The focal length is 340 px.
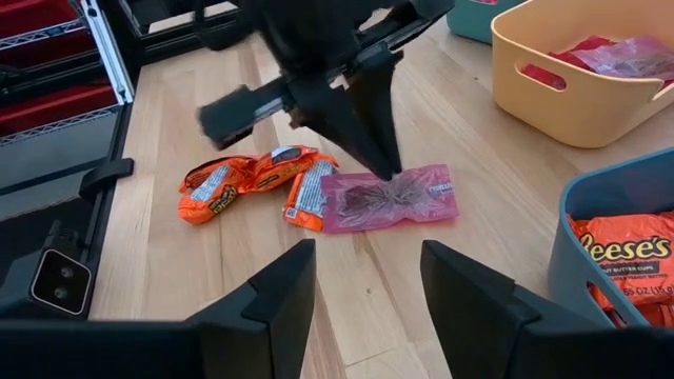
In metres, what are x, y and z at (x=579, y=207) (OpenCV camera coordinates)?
(0.142, 0.010, 0.200)

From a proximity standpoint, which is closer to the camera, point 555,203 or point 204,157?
point 555,203

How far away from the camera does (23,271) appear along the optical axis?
9.81 inches

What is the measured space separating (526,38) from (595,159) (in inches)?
5.71

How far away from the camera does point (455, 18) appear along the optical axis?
43.8 centimetres

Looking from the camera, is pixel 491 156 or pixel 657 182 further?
pixel 491 156

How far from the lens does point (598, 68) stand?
313mm

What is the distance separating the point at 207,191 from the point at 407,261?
189 mm

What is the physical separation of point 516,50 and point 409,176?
13.6 centimetres

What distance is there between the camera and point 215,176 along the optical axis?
0.320 m

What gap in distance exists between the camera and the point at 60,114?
4.874 feet

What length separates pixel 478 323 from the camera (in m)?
0.072

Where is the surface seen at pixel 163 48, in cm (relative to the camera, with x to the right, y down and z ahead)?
(-28.9, -23.6, 56.3)

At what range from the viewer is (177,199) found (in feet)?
1.130

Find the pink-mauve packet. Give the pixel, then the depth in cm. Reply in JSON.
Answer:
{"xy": [392, 197], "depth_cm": 29.4}

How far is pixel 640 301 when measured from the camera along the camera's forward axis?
0.583ft

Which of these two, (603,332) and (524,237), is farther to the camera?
(524,237)

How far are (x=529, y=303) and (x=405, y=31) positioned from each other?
0.682ft
